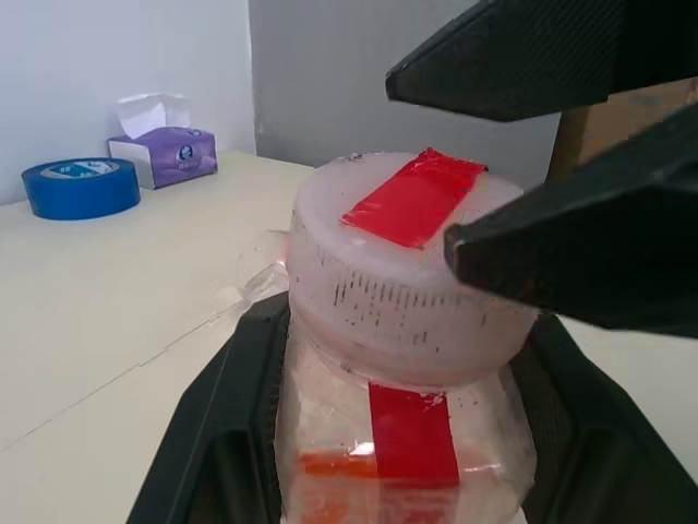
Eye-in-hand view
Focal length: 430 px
Can you tell how far the point at x=423, y=415 is from the camera?
Answer:
6.2 cm
What depth does the camera see the point at x=308, y=340 at?
Answer:
7.0 cm
Does the point at x=250, y=114 lie farther from the camera than the point at x=386, y=192? Write 1 for yes and 0 for no.
Answer:
1
Depth of the point at x=347, y=382 from the viewer?
Answer:
6.5 cm
Find the depth of the point at x=446, y=42.
Answer:
8.4 cm
